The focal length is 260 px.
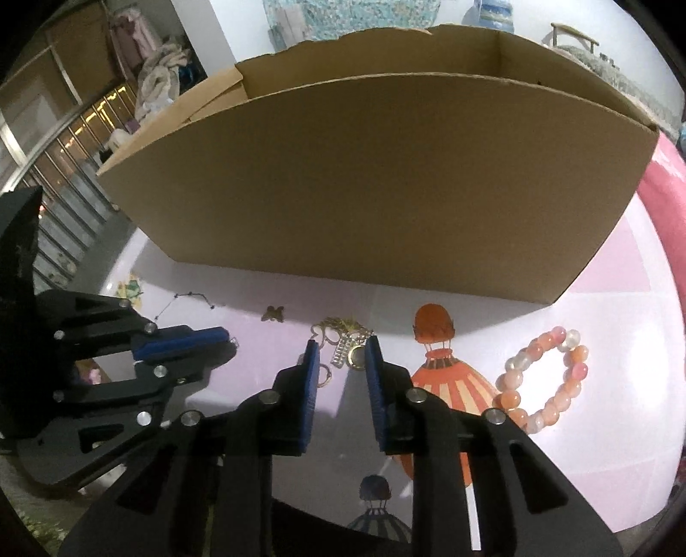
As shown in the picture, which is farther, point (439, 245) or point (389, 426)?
point (439, 245)

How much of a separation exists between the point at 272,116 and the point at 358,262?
0.270ft

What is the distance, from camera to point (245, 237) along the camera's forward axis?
0.136 metres

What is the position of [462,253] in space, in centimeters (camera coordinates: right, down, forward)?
(5.1, -1.2, 10.1)

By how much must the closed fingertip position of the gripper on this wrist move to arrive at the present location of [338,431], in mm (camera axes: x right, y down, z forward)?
(-2, 35, -17)

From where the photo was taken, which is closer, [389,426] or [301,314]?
[389,426]

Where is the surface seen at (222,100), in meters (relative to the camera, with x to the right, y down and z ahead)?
(-0.129, -0.201, 0.217)

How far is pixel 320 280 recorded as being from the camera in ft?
0.521

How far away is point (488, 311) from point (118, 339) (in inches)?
8.10

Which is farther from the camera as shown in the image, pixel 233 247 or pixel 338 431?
pixel 233 247

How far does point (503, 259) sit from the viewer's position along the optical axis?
9.5cm

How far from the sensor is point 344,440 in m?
0.110

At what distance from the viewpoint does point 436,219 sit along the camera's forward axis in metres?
0.088

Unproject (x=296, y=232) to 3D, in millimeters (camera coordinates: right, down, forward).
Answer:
(-20, -24, 121)

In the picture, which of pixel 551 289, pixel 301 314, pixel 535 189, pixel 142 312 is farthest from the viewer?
pixel 142 312

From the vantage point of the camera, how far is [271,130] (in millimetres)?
69

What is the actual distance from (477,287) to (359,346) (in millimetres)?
68

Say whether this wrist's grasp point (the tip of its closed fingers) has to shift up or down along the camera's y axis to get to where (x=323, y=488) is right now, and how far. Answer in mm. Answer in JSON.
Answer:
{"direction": "down", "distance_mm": 62}

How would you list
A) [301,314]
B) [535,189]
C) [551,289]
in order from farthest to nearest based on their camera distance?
1. [301,314]
2. [551,289]
3. [535,189]

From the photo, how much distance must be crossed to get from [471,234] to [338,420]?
0.102 metres

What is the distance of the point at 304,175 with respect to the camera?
8.5 centimetres

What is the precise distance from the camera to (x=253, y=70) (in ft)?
0.712

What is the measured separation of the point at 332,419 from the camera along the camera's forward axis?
116mm

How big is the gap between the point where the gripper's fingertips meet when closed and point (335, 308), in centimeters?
2.9

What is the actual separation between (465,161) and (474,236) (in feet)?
0.116

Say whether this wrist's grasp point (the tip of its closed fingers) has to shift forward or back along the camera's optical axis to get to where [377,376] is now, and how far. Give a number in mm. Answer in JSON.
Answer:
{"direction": "back", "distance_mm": 38}

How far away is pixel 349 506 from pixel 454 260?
125 mm
